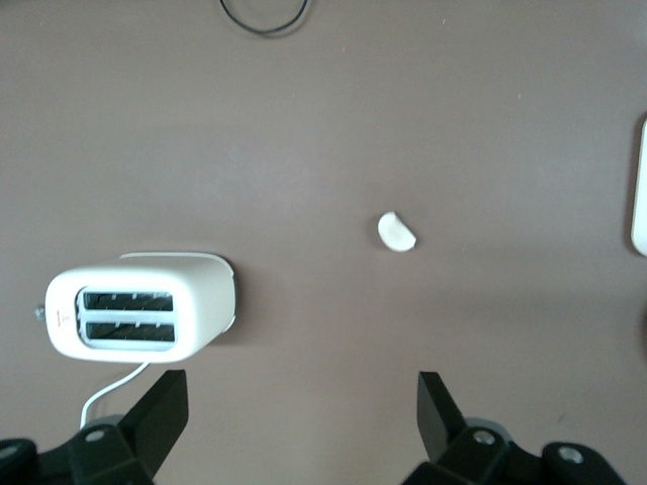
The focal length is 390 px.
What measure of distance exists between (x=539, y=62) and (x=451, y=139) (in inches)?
6.60

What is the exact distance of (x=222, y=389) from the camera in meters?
0.688

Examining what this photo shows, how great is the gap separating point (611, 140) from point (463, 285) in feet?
0.995

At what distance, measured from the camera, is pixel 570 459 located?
0.307 feet

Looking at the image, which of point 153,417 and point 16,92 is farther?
point 16,92

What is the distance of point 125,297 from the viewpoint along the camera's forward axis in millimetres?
568

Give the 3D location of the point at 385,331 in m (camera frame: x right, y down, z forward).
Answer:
(0.097, 0.140, 0.644)

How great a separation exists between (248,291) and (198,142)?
0.262m

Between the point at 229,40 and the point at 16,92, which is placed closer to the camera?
the point at 229,40

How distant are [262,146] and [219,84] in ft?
0.402

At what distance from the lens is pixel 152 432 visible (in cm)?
12.2

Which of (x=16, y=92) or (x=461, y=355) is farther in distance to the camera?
(x=16, y=92)

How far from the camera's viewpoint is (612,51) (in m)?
0.565

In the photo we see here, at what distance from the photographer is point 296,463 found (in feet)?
2.246

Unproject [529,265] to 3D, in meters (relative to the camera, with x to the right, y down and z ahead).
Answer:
(0.316, 0.029, 0.607)

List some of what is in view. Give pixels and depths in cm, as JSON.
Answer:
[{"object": "toaster", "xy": [143, 307], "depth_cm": 56.2}]

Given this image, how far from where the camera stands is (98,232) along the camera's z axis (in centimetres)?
68.7

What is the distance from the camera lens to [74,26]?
0.655 meters
